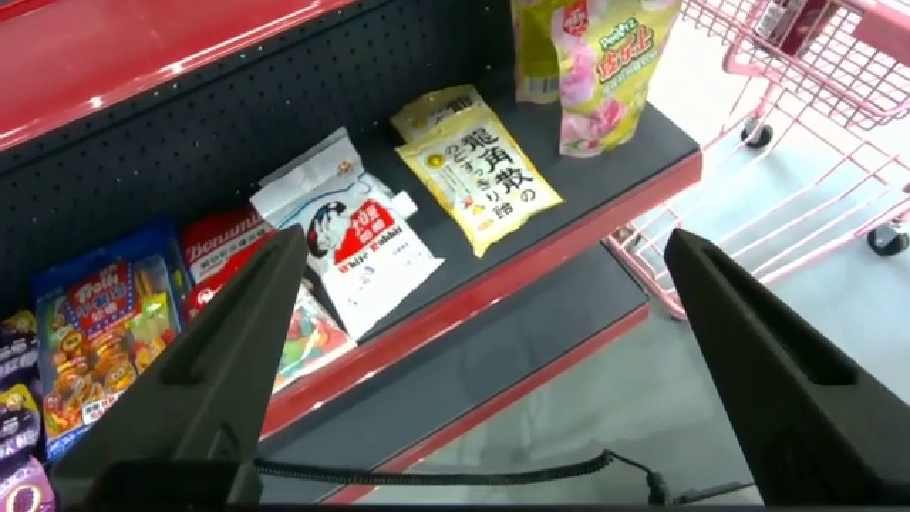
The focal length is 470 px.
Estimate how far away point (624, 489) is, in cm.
90.2
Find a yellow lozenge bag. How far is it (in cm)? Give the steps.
Pixel: (465, 158)
Edges: (440, 204), (516, 147)
Size in pixels = sqrt((516 - 440)**2 + (204 - 147)**2) = 95 px
Physical size ~ 12.9 cm
Distance = focal length * physical size / size in pixels = 470 * 12.9 / 95 = 63.8 cm
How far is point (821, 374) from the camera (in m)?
0.09
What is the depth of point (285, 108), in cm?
59.4
